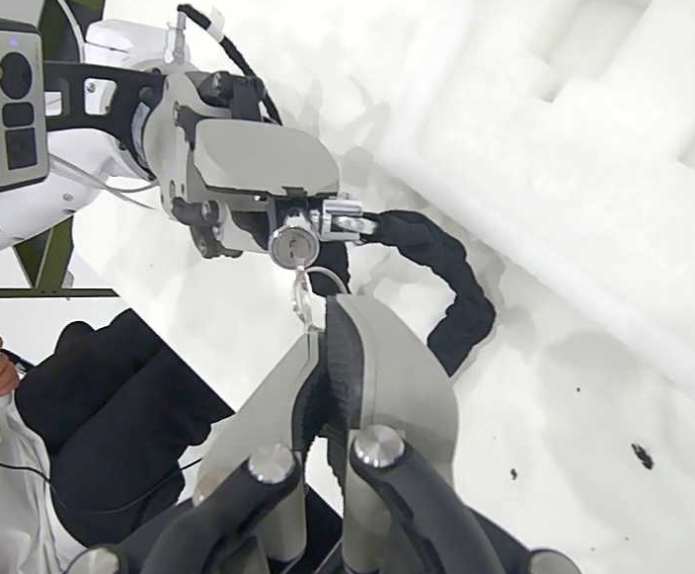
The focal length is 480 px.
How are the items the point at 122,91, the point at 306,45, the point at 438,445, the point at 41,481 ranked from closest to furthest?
the point at 438,445 < the point at 122,91 < the point at 306,45 < the point at 41,481

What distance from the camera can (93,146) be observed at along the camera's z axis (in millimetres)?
314

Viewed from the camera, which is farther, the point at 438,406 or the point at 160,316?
the point at 160,316

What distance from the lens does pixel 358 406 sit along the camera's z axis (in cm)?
10.2

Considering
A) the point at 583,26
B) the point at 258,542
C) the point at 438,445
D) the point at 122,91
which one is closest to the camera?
the point at 258,542

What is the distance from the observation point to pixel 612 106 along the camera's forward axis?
224 mm

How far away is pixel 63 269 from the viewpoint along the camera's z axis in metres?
1.064

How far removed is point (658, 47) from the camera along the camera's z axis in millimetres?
212

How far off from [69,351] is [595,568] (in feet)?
2.833

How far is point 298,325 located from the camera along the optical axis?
0.396 meters

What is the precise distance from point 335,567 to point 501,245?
0.654 m

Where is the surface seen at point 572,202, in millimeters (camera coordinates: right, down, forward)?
(108, -41, 233)

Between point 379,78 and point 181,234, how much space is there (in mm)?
265

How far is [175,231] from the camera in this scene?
0.500m

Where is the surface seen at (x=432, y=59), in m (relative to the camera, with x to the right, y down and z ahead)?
(0.046, -0.126, 0.273)

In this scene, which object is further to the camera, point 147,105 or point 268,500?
point 147,105

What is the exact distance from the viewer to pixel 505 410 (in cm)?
28.9

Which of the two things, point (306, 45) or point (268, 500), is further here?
point (306, 45)

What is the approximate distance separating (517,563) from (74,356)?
2.935ft

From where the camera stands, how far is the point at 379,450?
0.084 metres

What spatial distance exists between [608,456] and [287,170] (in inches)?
9.01

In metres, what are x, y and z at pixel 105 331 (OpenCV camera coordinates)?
(-0.417, 0.077, 0.790)

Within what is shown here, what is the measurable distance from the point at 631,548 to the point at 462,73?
27.9 centimetres
